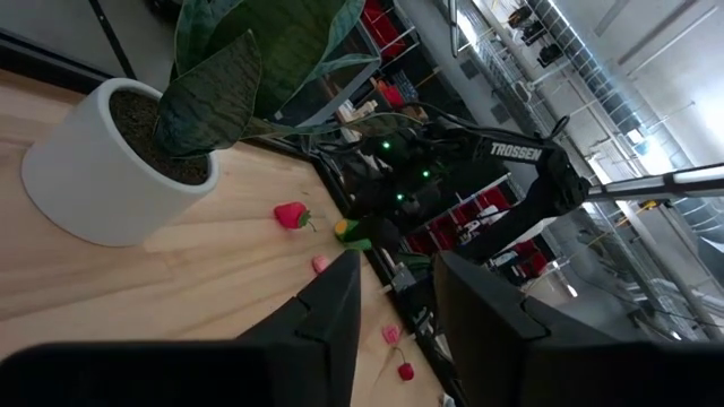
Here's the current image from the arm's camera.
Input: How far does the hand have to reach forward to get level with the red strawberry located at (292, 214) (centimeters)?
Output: 37.8 cm
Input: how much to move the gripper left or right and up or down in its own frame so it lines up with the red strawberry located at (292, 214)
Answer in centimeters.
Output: left 11.2 cm, then down 12.8 cm
